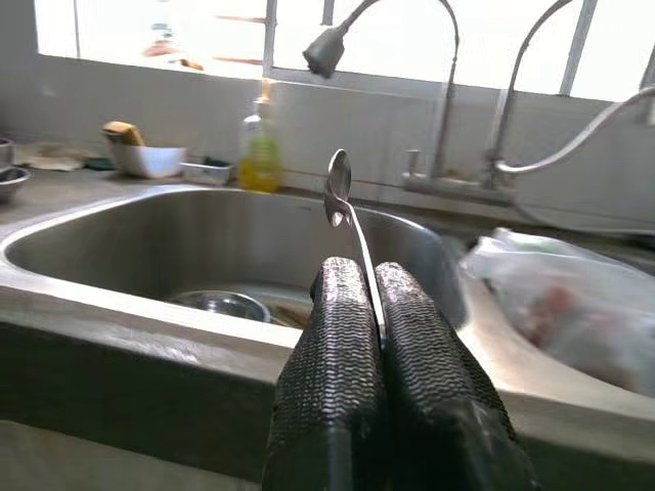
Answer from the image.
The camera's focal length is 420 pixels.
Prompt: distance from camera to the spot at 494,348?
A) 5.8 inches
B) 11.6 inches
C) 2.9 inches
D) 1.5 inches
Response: B

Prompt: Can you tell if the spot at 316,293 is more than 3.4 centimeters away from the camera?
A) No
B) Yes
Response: B

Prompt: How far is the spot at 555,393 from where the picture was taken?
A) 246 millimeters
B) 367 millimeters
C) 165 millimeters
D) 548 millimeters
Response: A

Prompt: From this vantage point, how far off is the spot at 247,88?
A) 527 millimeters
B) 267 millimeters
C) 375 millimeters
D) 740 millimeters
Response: D

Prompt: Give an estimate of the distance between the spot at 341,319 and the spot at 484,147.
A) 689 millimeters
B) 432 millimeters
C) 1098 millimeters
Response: A

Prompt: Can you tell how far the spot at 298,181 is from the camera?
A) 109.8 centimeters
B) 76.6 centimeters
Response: B

